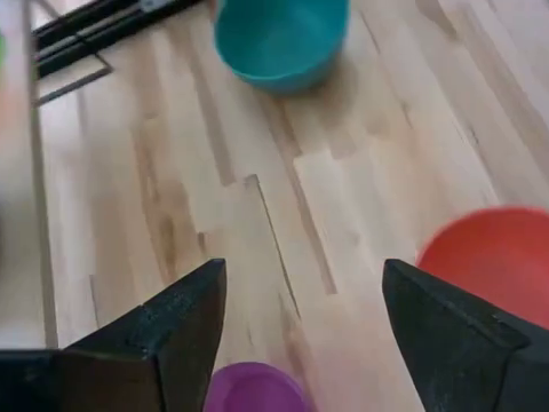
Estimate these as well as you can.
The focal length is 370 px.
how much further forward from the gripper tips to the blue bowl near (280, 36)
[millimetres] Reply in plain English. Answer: Along where the gripper points, the separation between its tips and the blue bowl near (280, 36) is 400 millimetres.
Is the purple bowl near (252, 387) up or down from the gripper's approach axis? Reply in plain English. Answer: In the end effector's frame, pointing straight at the purple bowl near (252, 387) requires the gripper to move down.
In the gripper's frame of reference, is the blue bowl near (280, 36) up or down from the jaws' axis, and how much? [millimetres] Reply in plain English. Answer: The gripper's vertical error to the blue bowl near (280, 36), expressed in its own frame, is 101 millimetres up.
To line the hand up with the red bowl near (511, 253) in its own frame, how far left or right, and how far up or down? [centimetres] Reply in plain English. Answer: Aligning the claw with the red bowl near (511, 253) in the gripper frame takes 20.2 centimetres right and 9.2 centimetres down.
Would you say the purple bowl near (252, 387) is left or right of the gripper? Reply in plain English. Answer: Compared with the jaws, the purple bowl near (252, 387) is off to the left.
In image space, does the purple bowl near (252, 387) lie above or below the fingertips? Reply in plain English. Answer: In the picture, the purple bowl near (252, 387) is below the fingertips.
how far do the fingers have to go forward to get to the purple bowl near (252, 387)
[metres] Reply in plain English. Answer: The forward distance from the fingertips along the tool axis to the purple bowl near (252, 387) is 0.187 metres.
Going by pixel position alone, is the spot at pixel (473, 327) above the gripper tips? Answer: No.
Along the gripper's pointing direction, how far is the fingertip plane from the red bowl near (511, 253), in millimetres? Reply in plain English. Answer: The gripper's remaining advance to be level with the red bowl near (511, 253) is 197 millimetres.
